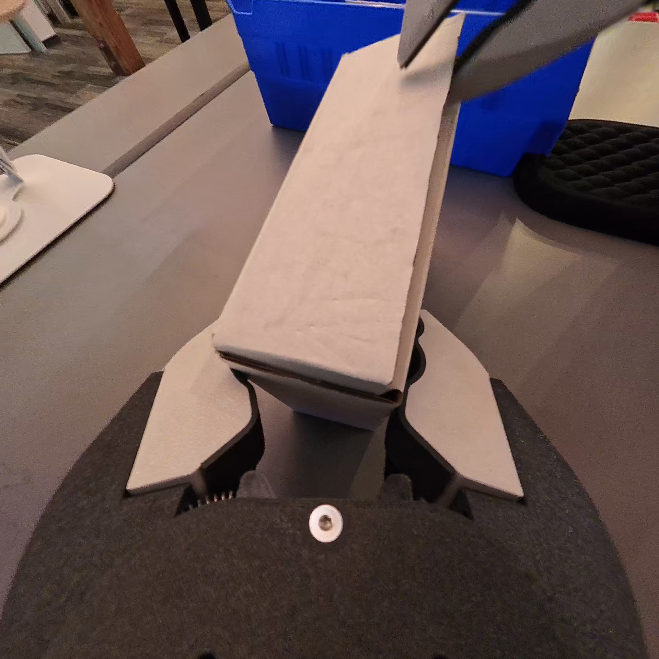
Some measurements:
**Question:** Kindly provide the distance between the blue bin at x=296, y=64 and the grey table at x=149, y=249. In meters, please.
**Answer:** 0.214

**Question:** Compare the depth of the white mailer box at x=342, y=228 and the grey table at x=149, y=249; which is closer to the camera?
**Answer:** white mailer box

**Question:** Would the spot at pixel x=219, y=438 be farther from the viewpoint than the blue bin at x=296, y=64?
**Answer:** no

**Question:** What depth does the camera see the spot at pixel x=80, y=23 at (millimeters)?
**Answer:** 2895

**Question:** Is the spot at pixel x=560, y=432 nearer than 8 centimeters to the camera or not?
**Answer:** no

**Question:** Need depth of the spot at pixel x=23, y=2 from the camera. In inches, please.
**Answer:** 7.6

